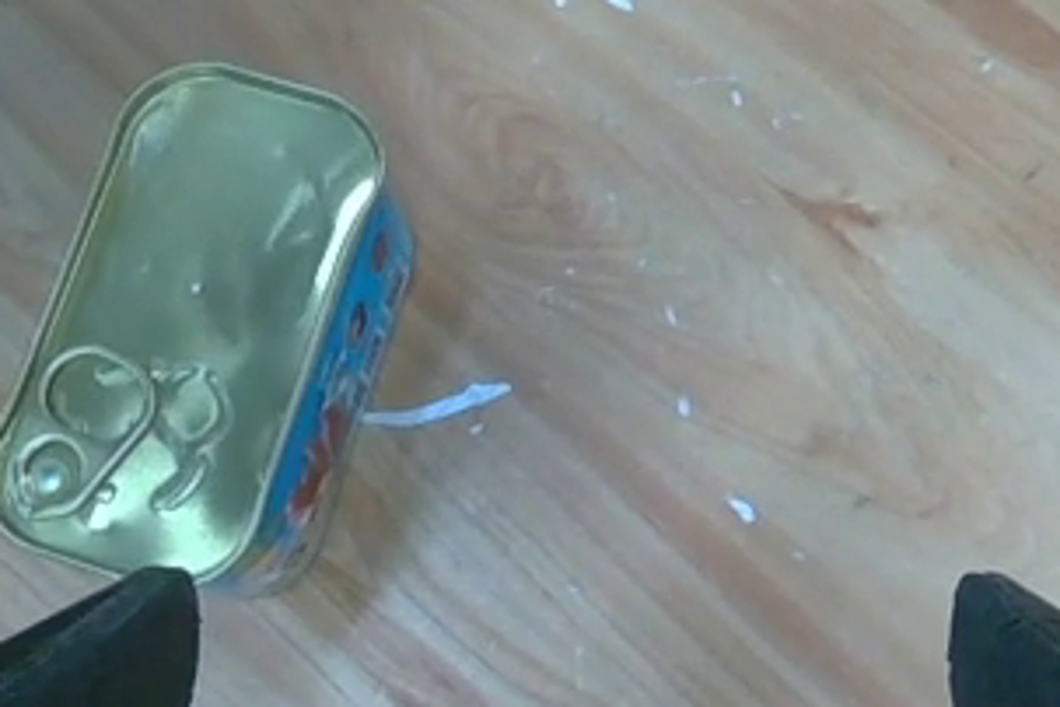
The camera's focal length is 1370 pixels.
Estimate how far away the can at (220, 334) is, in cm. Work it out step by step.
Real size ≈ 6.5 cm
Edge pixels: (61, 281), (373, 386)
Apparent size = √((373 − 61)² + (386 − 281)²) = 329 px
Depth = focal length × real size ÷ apparent size = 1370 × 6.5 ÷ 329 = 27.1 cm
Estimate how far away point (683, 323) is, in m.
0.31
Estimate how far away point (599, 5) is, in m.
0.32
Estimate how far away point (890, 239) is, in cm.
30.9
